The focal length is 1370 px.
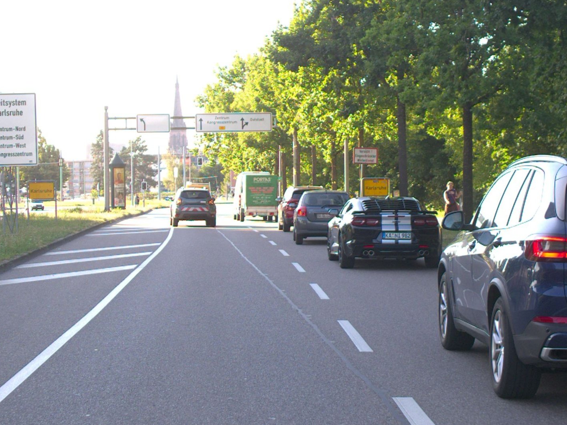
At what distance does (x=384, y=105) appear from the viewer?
52025 mm

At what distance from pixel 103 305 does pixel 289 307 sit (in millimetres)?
2354

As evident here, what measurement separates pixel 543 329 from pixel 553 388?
527mm

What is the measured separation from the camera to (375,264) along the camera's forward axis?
87.3 ft

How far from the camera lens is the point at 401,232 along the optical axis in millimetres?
24087

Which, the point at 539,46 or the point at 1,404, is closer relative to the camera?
the point at 1,404

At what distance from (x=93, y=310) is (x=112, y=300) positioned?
4.51ft

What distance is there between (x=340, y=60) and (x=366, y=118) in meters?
8.57

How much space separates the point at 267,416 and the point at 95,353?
3.70 meters

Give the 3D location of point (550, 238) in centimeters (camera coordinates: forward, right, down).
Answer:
(897, 174, 17)

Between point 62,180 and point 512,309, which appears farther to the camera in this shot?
point 62,180

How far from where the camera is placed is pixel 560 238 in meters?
8.89

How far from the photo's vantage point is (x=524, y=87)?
3343cm

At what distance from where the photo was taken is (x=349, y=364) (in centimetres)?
1180

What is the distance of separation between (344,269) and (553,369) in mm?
16218

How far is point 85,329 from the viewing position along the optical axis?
14464mm

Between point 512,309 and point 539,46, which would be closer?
point 512,309

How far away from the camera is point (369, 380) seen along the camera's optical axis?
1083cm

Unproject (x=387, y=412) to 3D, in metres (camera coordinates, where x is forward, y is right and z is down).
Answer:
(9.22, 0.70, 1.34)

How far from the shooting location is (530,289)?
8903 millimetres

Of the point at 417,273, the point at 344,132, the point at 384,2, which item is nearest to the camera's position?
the point at 417,273

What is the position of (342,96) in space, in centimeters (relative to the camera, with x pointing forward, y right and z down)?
(5332, 230, -448)

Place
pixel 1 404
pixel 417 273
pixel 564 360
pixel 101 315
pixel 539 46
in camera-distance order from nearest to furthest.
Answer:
pixel 564 360
pixel 1 404
pixel 101 315
pixel 417 273
pixel 539 46
